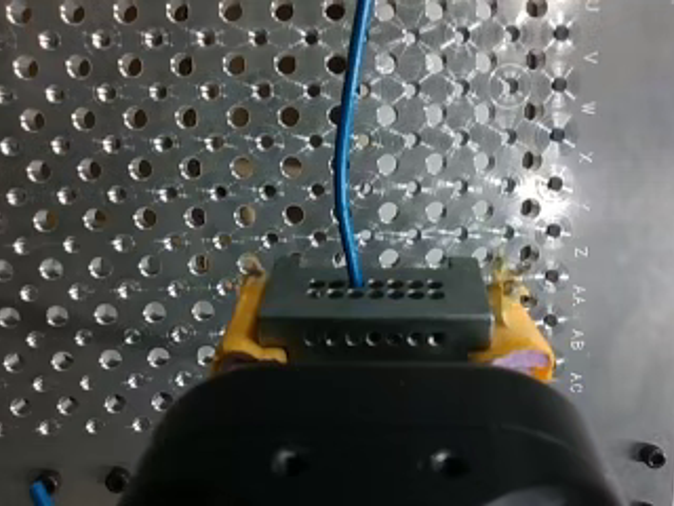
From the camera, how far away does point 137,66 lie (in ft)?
0.835

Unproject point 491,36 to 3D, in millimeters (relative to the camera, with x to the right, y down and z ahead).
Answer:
(62, -87, 252)

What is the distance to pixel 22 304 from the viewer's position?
272 mm

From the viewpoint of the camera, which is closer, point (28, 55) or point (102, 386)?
point (28, 55)

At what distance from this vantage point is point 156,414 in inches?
11.04

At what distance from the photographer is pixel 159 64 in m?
0.254

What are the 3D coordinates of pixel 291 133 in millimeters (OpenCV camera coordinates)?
(-18, -49, 259)

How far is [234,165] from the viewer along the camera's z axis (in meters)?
0.262

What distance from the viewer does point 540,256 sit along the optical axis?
0.884 feet

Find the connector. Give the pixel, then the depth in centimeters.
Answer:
[371,306], 11.7 centimeters

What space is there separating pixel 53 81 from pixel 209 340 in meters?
0.120

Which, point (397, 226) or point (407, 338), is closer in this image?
point (407, 338)

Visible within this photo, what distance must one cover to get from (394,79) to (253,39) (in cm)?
5.8

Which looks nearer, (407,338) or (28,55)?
(407,338)

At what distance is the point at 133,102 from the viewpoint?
257 millimetres

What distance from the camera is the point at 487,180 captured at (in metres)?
0.263

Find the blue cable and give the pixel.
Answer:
[342,157]

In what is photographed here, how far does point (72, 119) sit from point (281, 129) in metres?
0.082

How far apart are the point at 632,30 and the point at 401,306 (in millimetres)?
201
